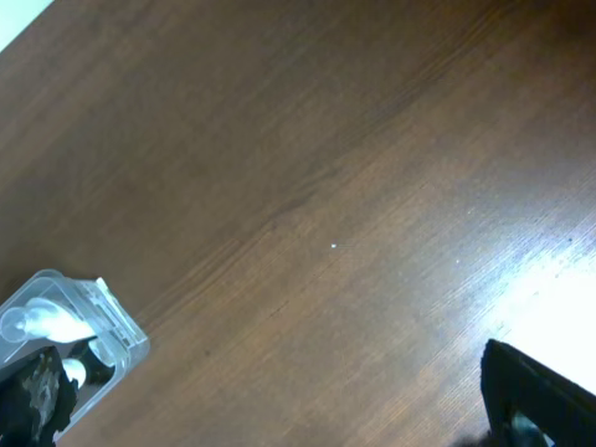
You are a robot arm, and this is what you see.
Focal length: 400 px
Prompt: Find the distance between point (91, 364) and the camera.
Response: Approximately 15.3 in.

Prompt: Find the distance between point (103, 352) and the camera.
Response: Approximately 15.1 in.

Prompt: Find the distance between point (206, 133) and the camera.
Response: Approximately 18.8 in.

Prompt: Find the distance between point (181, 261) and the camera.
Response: Approximately 18.2 in.

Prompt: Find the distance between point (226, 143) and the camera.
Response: Approximately 18.7 in.

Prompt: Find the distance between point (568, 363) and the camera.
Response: Approximately 17.5 in.

